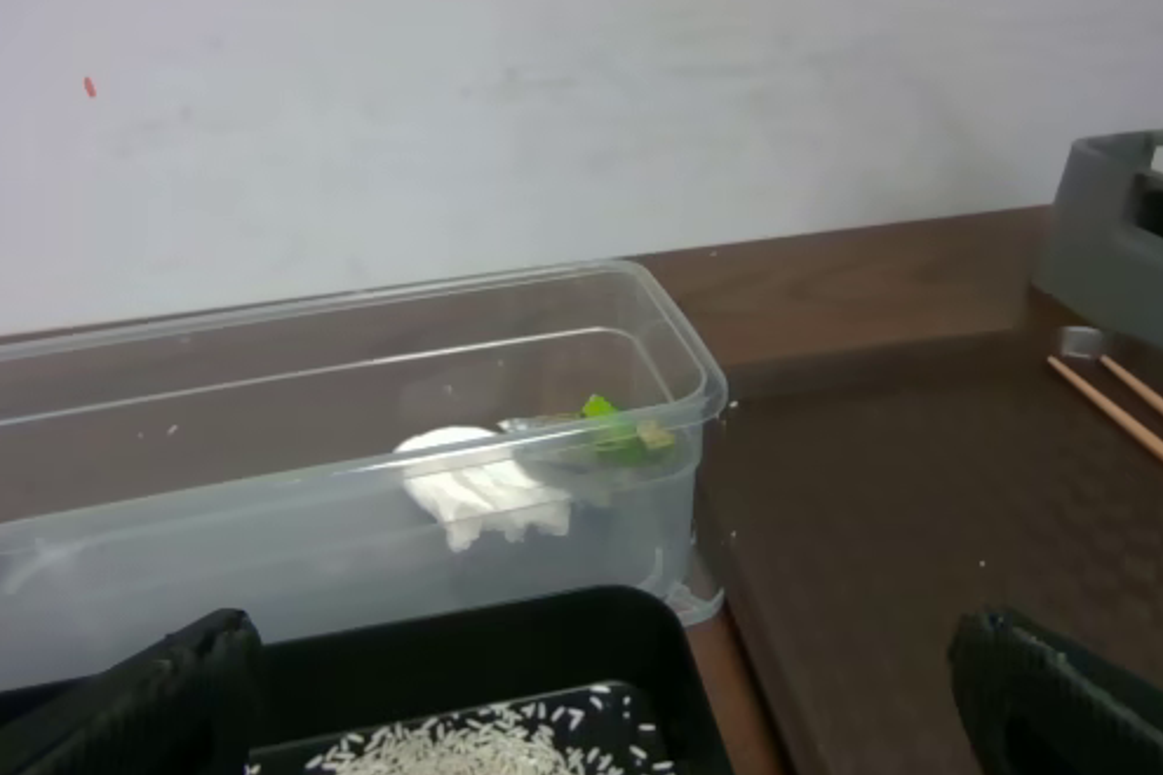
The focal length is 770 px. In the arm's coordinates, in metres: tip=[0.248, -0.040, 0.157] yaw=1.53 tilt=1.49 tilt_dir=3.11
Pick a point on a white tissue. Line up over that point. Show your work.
White tissue: at (482, 496)
Going straight down, the gripper lands: below the image
Gap right in the image ≈ -0.044 m
Gap up in the image ≈ 0.137 m
Image right, in the arm's axes = (cos(yaw), sin(yaw)) = (cos(1.53), sin(1.53)) = (0.041, 0.999)
Image up, in the arm's axes = (-sin(yaw), cos(yaw)) = (-0.999, 0.041)
Move = gap right · image right + gap up · image up = -0.044 · (0.041, 0.999) + 0.137 · (-0.999, 0.041) = (-0.139, -0.038) m
Goal = tip + move = (0.248, -0.040) + (-0.139, -0.038) = (0.109, -0.078) m
Distance to move = √((-0.139)² + (-0.038)²) = 0.144 m
Lined up to begin with (within 0.02 m)? 0.144 ≥ 0.02, so no
